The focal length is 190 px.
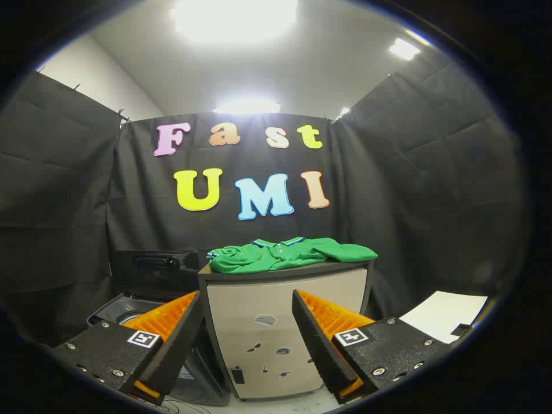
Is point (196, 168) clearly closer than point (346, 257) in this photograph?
No

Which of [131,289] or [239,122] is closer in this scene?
[131,289]

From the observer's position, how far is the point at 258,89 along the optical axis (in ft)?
7.206

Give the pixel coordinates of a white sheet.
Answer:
(444, 315)

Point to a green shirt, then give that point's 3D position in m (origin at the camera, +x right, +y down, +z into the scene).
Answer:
(289, 255), at (0.034, 0.130, 0.434)

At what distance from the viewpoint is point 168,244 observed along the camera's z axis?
95.2 centimetres

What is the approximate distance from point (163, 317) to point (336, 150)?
144.2 centimetres

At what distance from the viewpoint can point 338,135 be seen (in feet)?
4.350

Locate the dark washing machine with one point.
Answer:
[131,310]

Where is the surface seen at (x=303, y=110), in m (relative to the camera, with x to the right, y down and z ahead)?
(0.510, -1.823, 2.707)

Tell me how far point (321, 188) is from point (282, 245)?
0.778 metres

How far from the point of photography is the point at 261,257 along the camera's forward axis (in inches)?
17.16

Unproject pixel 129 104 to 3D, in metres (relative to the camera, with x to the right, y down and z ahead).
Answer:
(-1.554, -1.367, 1.299)

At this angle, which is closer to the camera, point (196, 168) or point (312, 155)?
point (196, 168)

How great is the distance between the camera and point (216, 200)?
3.692ft

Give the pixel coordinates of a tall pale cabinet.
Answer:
(275,339)

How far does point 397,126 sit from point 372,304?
3.891ft

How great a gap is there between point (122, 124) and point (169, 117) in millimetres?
434

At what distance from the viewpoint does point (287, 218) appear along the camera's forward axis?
3.798ft

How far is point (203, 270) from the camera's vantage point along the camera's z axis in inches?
13.67

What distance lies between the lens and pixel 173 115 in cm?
119.4
